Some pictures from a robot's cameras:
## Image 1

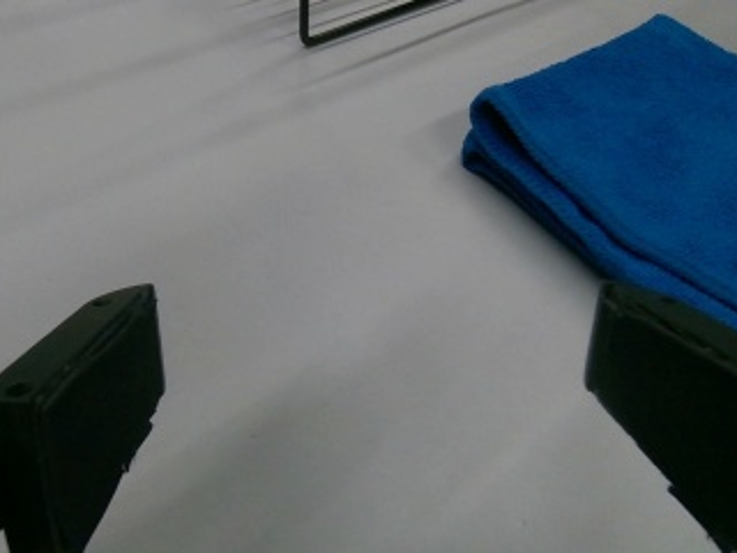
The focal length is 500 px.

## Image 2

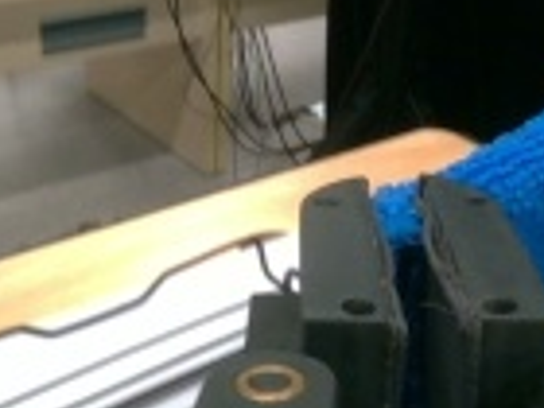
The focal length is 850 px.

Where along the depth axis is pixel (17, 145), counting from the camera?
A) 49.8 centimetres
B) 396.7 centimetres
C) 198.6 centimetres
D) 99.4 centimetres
C
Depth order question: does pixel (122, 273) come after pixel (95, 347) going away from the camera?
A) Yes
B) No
A
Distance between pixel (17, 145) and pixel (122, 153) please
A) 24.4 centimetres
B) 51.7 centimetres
A
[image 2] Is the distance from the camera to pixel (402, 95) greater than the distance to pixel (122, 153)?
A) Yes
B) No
B
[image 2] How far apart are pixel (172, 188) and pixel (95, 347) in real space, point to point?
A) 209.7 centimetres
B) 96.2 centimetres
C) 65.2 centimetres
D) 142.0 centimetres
D
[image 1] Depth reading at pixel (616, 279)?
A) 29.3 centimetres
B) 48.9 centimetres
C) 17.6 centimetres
C
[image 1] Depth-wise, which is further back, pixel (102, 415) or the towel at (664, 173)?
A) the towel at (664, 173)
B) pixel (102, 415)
A
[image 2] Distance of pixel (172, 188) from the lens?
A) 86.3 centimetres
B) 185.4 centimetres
B
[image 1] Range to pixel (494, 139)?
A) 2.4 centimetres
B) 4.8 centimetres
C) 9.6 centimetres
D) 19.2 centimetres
D
